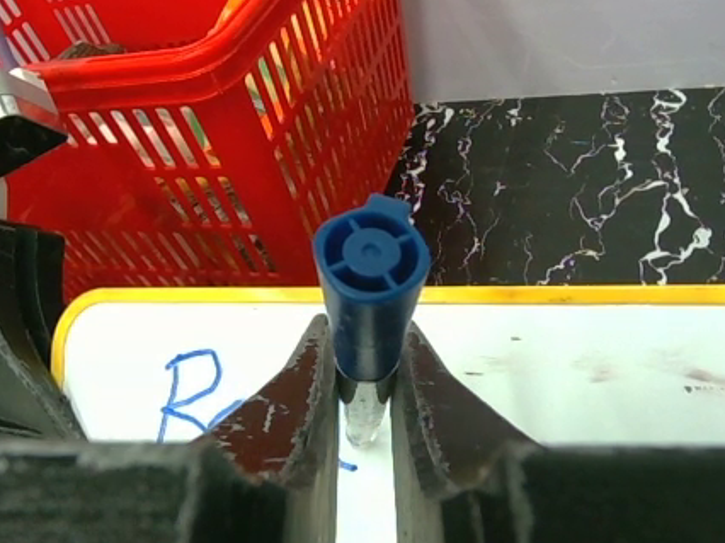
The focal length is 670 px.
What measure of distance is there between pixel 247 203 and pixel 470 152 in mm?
267

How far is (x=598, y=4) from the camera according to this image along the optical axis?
538mm

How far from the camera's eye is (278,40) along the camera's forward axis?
36.4 cm

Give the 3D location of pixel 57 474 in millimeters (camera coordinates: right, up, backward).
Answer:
(-15, -10, -34)

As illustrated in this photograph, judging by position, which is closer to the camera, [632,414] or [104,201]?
[632,414]

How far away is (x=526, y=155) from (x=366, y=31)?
17.6cm

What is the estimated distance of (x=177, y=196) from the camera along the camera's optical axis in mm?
403

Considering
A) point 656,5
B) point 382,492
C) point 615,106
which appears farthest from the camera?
point 615,106

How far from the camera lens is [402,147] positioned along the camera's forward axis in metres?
0.618

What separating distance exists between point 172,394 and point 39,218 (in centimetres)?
27.9

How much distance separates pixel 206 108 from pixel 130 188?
0.107m

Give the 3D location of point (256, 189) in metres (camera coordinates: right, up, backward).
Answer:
(-0.061, 0.047, -0.381)

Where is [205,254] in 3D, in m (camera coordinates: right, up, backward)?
(-0.106, 0.012, -0.453)

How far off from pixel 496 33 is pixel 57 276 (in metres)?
0.438

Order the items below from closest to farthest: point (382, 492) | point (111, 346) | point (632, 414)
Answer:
1. point (632, 414)
2. point (382, 492)
3. point (111, 346)

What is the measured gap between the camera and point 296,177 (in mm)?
408

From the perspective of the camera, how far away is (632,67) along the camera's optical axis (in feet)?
1.865

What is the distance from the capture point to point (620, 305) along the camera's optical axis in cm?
18.6

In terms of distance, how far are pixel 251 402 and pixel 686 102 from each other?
0.564m

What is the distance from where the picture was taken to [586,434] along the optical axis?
18.9 centimetres

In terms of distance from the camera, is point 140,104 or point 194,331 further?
point 140,104

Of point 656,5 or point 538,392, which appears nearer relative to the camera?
point 538,392

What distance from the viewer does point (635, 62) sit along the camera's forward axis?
56.3 centimetres
